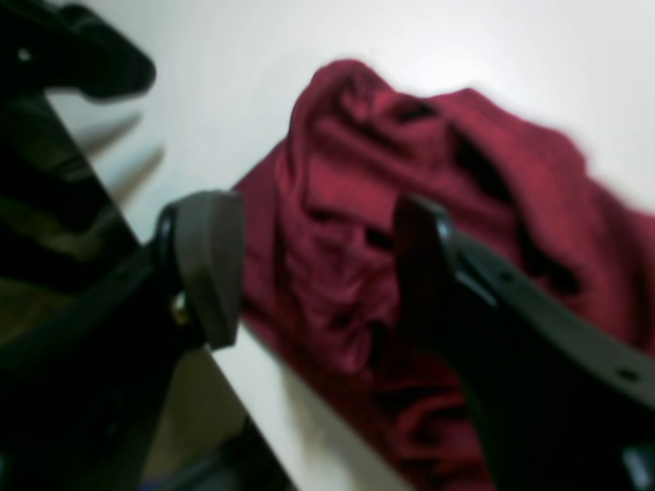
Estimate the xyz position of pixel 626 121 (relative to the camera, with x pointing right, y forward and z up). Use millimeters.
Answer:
(160, 204, 67)

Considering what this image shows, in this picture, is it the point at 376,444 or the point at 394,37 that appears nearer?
the point at 376,444

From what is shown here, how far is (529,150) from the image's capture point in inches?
8.06

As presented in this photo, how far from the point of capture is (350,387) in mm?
186

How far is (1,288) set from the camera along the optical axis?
127.2 cm

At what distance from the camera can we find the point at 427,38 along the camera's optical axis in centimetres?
23.9

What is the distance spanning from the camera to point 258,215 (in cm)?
21.6

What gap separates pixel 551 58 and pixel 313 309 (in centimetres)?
20.2

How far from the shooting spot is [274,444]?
0.190 metres

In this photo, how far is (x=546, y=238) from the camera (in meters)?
0.184

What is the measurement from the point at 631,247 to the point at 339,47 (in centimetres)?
20.2

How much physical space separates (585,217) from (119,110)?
0.302m

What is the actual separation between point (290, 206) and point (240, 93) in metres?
0.099

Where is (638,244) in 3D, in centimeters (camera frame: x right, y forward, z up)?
(14.6, 17.9, 0.0)

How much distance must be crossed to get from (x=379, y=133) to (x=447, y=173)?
4.5cm

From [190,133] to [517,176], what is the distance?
202mm

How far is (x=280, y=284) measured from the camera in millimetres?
204

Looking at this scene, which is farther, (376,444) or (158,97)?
(158,97)

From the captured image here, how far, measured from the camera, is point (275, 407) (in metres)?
0.194

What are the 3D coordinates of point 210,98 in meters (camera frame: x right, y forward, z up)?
(-0.080, 0.254, 0.101)
